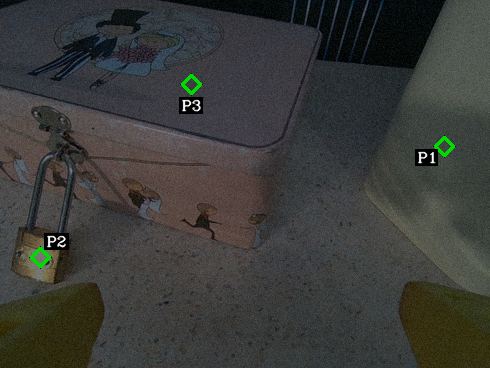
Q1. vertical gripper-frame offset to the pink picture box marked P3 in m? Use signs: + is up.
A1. 0.05

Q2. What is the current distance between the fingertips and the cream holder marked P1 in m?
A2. 0.15

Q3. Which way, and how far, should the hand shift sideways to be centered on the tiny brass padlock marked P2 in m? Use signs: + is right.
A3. -0.12

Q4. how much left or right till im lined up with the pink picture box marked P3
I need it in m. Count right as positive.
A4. -0.03

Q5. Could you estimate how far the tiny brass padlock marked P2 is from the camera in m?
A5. 0.17

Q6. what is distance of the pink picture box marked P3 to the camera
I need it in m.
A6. 0.17

